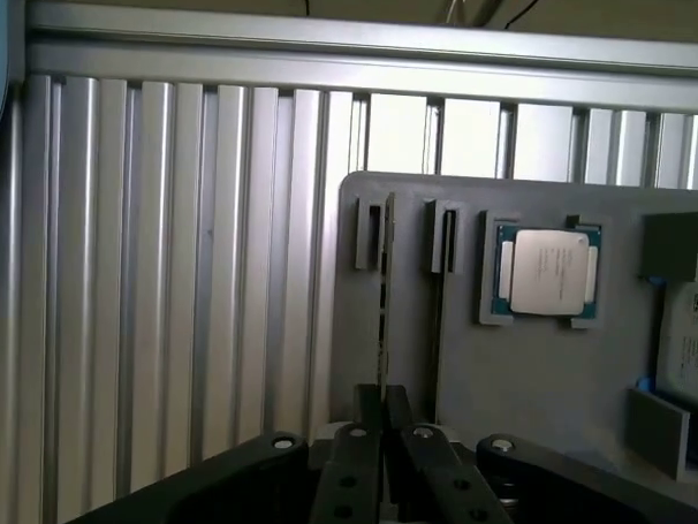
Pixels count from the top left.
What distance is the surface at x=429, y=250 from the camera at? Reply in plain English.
The photo places the surface at x=429, y=250 at a depth of 8.9 inches.

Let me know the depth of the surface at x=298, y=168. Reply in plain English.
As far as I can tell, the surface at x=298, y=168 is 9.5 inches from the camera.

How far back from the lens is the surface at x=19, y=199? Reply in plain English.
As far as I can tell, the surface at x=19, y=199 is 9.4 inches from the camera.

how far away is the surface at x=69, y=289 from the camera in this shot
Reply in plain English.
The camera's distance to the surface at x=69, y=289 comes out to 9.5 inches.

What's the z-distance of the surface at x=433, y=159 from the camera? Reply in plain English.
The distance from the camera to the surface at x=433, y=159 is 9.7 inches.

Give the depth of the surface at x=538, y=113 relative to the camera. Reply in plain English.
Seen from the camera, the surface at x=538, y=113 lies at a depth of 9.6 inches.

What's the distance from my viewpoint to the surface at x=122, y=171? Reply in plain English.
The surface at x=122, y=171 sits 9.4 inches from the camera.

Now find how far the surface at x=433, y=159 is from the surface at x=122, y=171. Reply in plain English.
The real-world distance between the surface at x=122, y=171 and the surface at x=433, y=159 is approximately 6.6 inches.

